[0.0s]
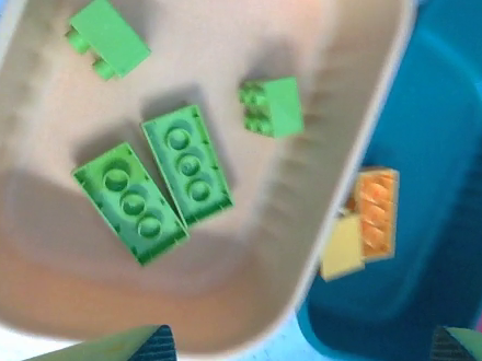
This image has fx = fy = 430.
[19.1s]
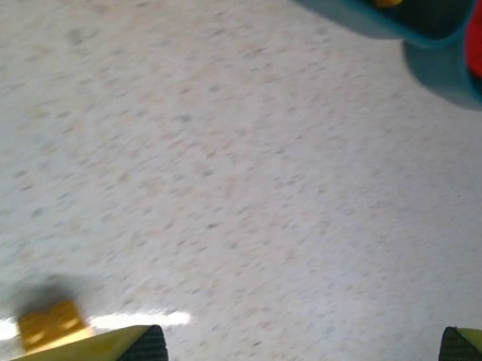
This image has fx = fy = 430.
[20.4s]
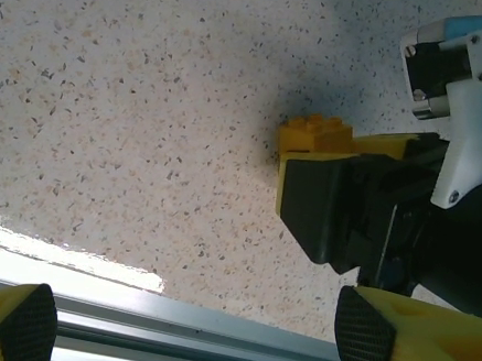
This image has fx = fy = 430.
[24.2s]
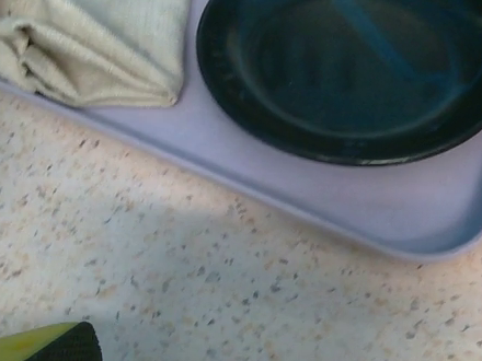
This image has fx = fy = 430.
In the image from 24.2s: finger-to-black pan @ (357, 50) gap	16.0 centimetres
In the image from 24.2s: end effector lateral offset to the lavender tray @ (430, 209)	5.2 centimetres right
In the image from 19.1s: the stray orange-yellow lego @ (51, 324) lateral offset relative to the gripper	13.1 centimetres left
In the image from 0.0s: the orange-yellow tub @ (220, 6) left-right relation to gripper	left
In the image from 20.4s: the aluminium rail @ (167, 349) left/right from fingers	1.8 centimetres left
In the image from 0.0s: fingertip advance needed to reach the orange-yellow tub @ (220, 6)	19.1 centimetres
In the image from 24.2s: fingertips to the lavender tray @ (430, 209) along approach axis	8.7 centimetres
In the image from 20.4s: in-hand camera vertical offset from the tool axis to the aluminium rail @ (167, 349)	17.0 centimetres down
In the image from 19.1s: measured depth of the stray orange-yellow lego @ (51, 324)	22.1 centimetres
